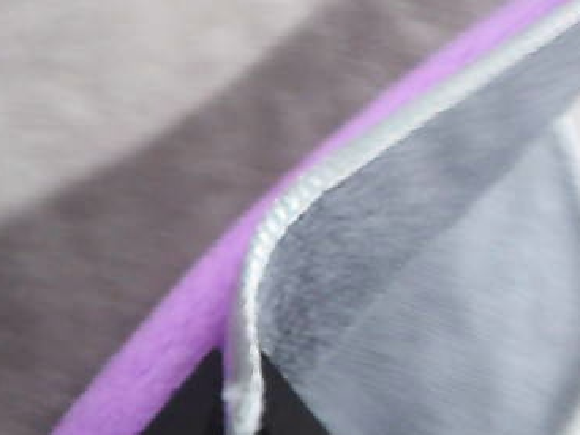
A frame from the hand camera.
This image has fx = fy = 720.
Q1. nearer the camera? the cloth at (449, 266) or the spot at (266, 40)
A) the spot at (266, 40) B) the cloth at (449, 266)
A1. A

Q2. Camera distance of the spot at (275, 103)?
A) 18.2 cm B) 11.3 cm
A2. A

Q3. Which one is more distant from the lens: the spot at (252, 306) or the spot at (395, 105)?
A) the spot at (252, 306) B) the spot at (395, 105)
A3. B

